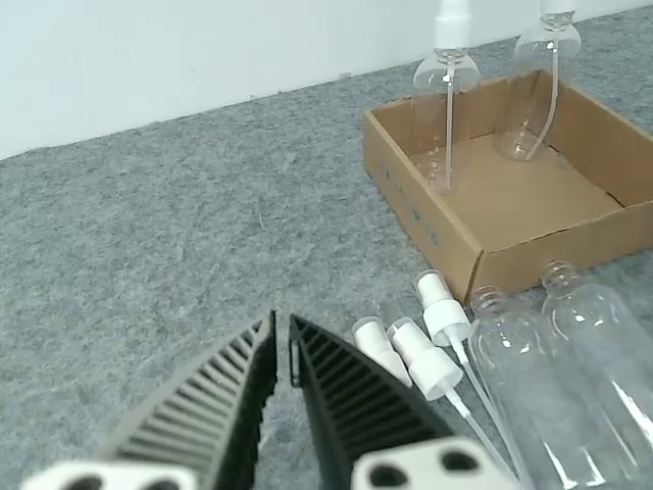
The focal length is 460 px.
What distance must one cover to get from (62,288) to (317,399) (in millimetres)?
320

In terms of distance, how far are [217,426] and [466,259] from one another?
220 millimetres

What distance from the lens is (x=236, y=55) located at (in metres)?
0.51

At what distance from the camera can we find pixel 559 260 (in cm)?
29.4

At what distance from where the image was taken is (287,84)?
21.47 inches

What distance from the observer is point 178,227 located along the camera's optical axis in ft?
1.26

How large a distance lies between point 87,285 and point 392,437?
32.7cm

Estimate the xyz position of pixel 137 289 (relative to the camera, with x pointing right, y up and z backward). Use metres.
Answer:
(-0.139, -0.030, -0.342)

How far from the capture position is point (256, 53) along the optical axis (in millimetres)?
515

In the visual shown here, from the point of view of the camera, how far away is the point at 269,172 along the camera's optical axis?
42.1cm

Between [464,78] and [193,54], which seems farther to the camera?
[193,54]

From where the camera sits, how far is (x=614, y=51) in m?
0.53

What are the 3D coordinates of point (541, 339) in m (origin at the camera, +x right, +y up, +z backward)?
(0.128, -0.054, -0.273)

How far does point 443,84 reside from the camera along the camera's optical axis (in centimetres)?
34.1

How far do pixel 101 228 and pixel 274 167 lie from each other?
15.7cm

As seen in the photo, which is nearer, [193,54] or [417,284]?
[417,284]

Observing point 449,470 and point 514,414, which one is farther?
point 514,414

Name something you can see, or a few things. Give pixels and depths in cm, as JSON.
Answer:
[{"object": "spray tops", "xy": [423, 357], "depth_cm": 25.8}]
